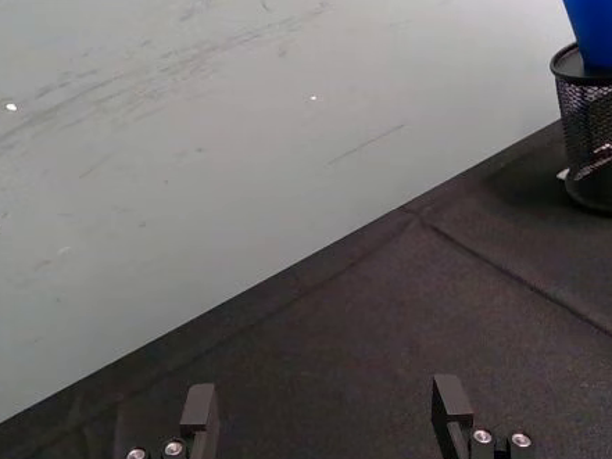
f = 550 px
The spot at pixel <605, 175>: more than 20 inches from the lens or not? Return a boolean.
false
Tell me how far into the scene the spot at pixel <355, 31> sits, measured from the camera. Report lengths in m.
0.675 meters
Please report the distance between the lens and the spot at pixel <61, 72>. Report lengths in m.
0.593 meters
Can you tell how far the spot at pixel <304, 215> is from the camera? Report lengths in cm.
75.5 centimeters
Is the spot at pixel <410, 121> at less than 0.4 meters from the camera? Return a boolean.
false
